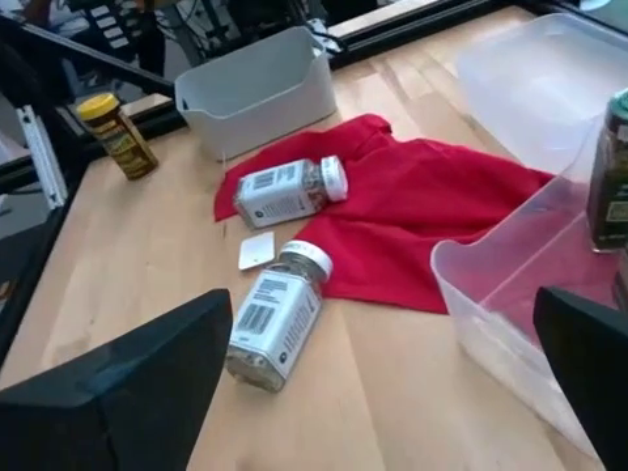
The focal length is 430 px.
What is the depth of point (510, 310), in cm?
29.5
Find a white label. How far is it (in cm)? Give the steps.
Location: (280, 308)
Endpoints: (259, 352), (295, 276)
Apparent size = sqrt((295 - 259)**2 + (352 - 276)**2) = 84 px
True size ~ 6.0 cm
Distance from the camera = focal length * true size / apparent size = 430 * 6.0 / 84 = 30.7 cm
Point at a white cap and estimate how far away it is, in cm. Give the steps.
Location: (332, 170)
Endpoints: (327, 157), (341, 199)
Apparent size = sqrt((341 - 327)**2 + (199 - 157)**2) = 44 px
True size ~ 4.2 cm
Distance from the camera = focal length * true size / apparent size = 430 * 4.2 / 44 = 41.0 cm
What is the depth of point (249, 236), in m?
0.432
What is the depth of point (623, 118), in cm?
23.7
